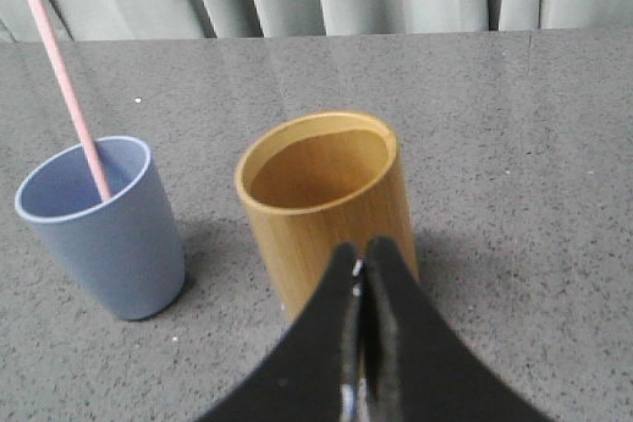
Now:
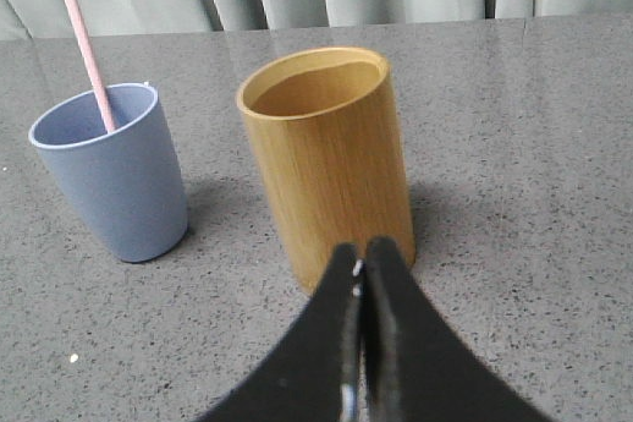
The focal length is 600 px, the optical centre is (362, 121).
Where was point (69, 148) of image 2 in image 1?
[60, 221]
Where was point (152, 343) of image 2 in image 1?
[152, 418]
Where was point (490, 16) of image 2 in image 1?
[494, 27]
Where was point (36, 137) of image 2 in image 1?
[23, 204]
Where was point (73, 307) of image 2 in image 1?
[70, 372]
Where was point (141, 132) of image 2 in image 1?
[134, 198]
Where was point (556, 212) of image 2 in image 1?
[569, 271]
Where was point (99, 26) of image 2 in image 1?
[86, 29]
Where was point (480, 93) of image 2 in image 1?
[486, 121]
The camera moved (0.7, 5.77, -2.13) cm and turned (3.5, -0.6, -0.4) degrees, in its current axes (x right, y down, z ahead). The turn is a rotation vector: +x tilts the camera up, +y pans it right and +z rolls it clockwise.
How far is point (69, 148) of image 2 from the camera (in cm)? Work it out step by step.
Same point in image 1: (60, 221)
Lens distortion: small
Without the rotation = (60, 221) rotated by (-3.5, 0.6, 0.4) degrees = (63, 256)
Parallax in y = 256 - 148 = 108 px
Pixels from centre = 256 - 121 = 135 px
Depth = (focal length * move down - pixels from centre * move ahead) / parallax = (600 * 5.77 - 135 * (-2.13)) / 108 = (3462 - (-287.55)) / 108 = 3749.55 / 108 = 34.7 cm
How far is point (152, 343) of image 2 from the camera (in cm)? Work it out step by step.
Same point in image 1: (152, 418)
Lens distortion: small
Without the rotation = (152, 418) rotated by (-3.5, 0.6, 0.4) degrees = (150, 462)
Parallax in y = 462 - 343 = 119 px
Pixels from centre = 462 - 121 = 341 px
Depth = (focal length * move down - pixels from centre * move ahead) / parallax = (600 * 5.77 - 341 * (-2.13)) / 119 = (3462 - (-726.33)) / 119 = 4188.33 / 119 = 35.2 cm
